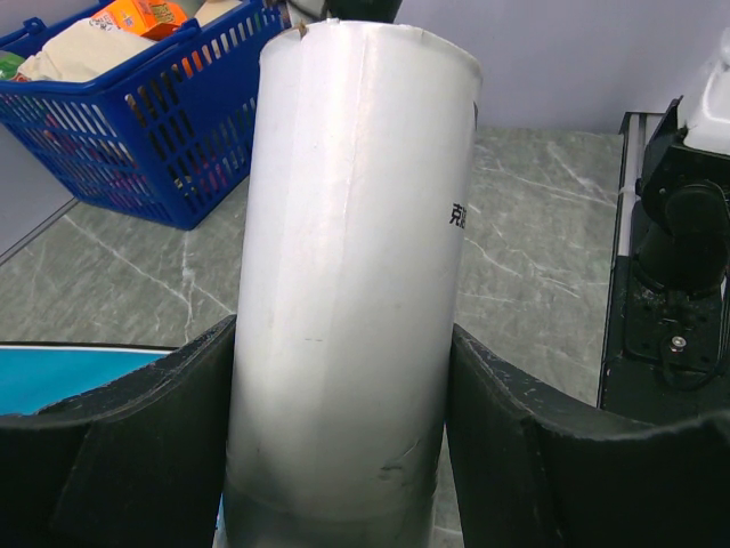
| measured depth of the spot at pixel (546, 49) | 0.573 m |
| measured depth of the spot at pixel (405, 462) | 0.106 m |
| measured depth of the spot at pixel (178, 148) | 0.502 m |
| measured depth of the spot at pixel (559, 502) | 0.061 m |
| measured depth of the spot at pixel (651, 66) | 0.542 m |
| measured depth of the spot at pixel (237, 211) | 0.579 m |
